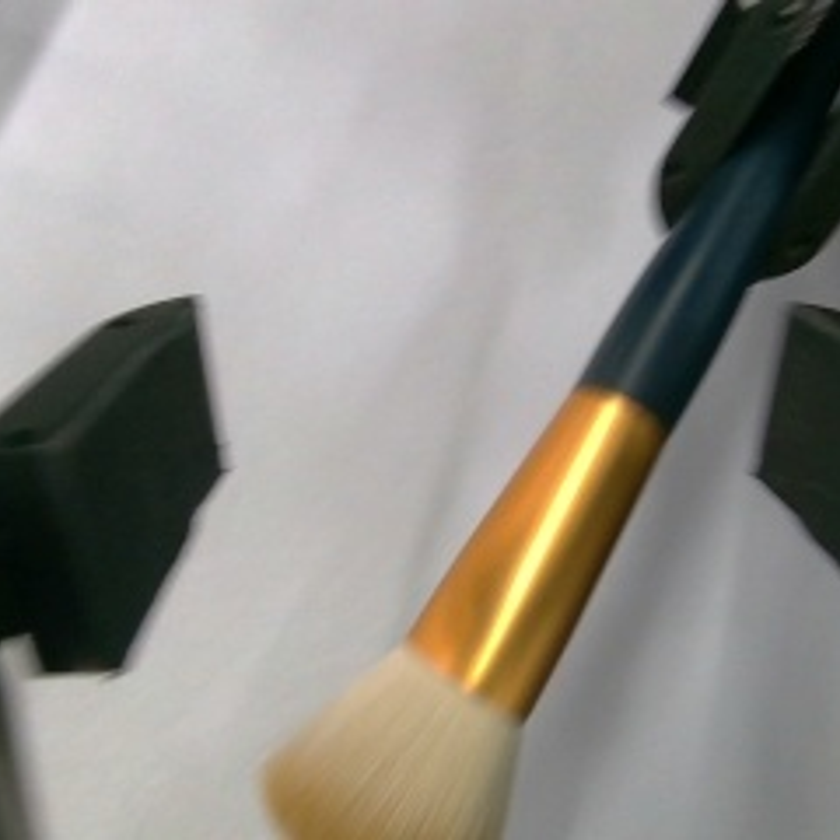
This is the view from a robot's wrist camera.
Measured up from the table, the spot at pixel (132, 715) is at 0.0 centimetres.
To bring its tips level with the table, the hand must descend 8.2 centimetres.
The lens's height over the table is 18.3 centimetres.
